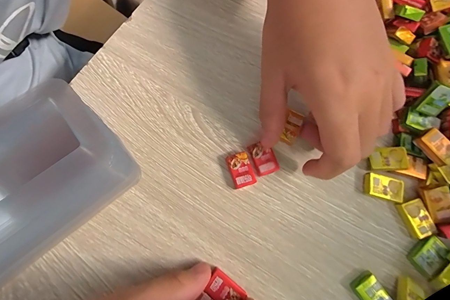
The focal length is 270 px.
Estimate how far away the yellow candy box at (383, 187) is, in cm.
20.9
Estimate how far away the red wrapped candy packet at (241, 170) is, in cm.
21.2
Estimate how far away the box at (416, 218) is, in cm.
20.3
